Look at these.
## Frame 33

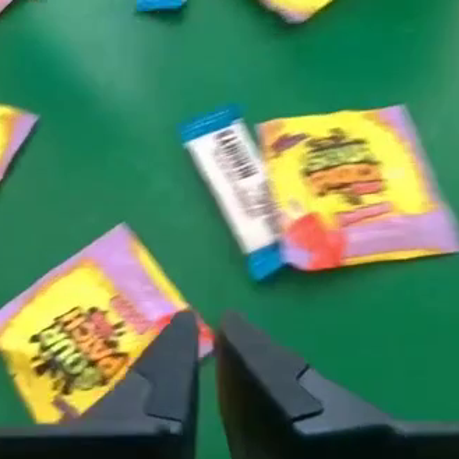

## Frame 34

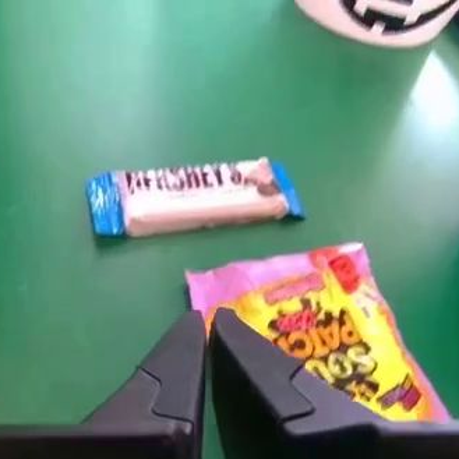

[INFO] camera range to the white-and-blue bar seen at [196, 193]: 0.192 m
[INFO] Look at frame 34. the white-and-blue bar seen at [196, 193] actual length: 0.094 m
